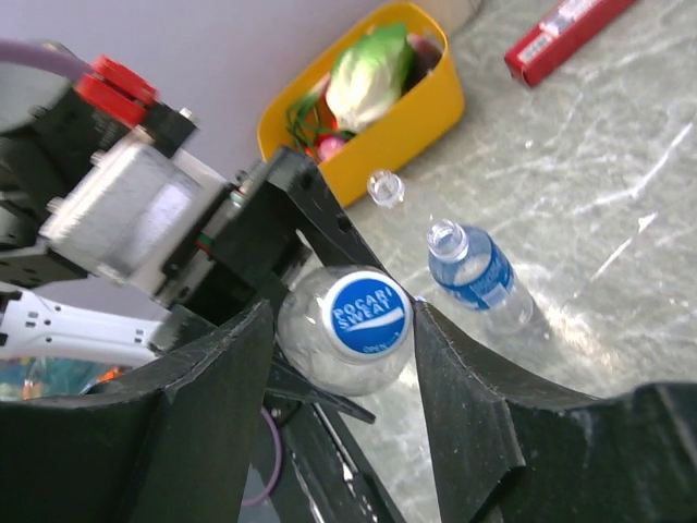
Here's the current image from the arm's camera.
- Say right or left: which way should the blue-labelled bottle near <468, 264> move to be centred horizontally in this photo?
- left
- depth check: moving the blue cap near <366, 311> to the blue-labelled bottle, does it go closer to the camera or farther from it?
- farther
